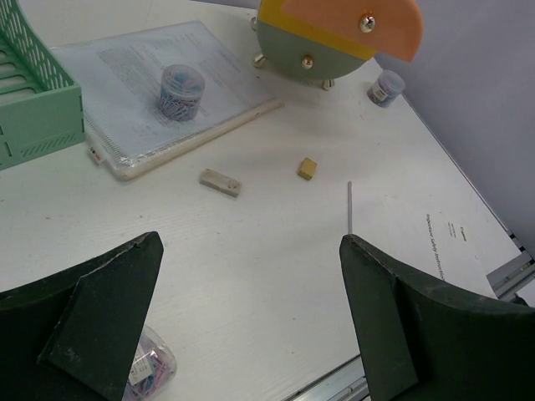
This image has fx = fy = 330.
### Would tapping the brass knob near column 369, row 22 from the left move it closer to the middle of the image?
No.

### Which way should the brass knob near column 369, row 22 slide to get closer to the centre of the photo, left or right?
Left.

